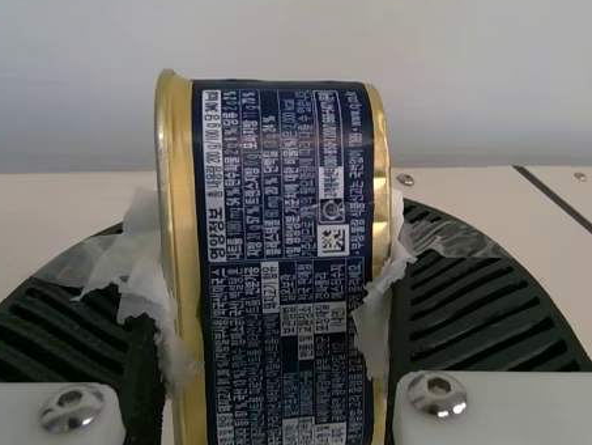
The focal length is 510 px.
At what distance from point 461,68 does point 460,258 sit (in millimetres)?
369

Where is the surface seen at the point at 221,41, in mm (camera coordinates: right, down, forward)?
(-48, -118, 331)

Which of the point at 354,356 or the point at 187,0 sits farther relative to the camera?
the point at 187,0

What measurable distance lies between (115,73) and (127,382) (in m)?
0.279

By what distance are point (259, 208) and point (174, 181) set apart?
0.056 feet

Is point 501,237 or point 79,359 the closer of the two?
point 79,359

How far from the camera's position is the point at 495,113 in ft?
1.586

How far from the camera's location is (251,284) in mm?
103

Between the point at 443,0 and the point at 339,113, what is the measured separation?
325 mm

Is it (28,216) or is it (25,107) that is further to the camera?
(25,107)

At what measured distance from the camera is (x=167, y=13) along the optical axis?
0.306 meters

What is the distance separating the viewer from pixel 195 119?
3.86 inches

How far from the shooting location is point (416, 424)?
0.209ft

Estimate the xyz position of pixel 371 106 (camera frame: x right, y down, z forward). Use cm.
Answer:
(1.6, -2.4, 10.5)

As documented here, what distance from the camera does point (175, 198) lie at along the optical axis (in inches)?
3.91

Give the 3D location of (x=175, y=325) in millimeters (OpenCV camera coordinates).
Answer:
(-24, 20, 102)

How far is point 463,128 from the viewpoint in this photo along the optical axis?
0.479m

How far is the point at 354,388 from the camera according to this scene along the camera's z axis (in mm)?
111

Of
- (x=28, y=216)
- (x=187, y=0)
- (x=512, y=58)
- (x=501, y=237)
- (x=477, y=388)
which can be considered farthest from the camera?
(x=512, y=58)

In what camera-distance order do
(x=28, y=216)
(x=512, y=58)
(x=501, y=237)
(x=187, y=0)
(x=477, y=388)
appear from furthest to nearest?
(x=512, y=58) → (x=501, y=237) → (x=187, y=0) → (x=28, y=216) → (x=477, y=388)

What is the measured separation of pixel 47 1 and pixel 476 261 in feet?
0.908

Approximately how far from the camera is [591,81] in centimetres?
51.0

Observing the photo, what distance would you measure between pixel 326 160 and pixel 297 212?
0.012m
